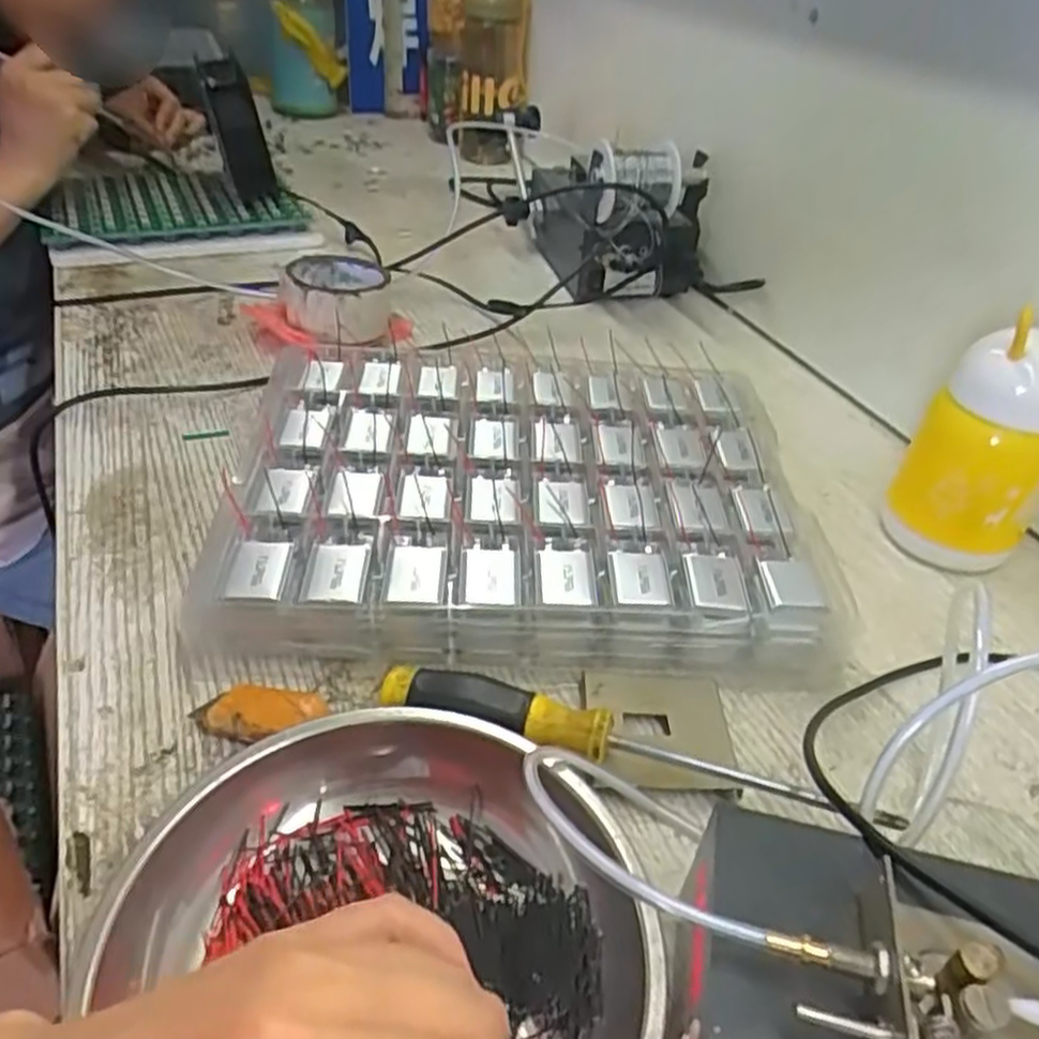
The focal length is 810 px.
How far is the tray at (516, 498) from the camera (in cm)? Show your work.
Endpoints: (196, 561), (852, 599)
True size ~ 39.5 cm
Size in pixels = sqrt((852 - 196)**2 + (599 - 561)**2) = 657 px
Distance from the camera = focal length * true size / size in pixels = 810 * 39.5 / 657 = 48.7 cm
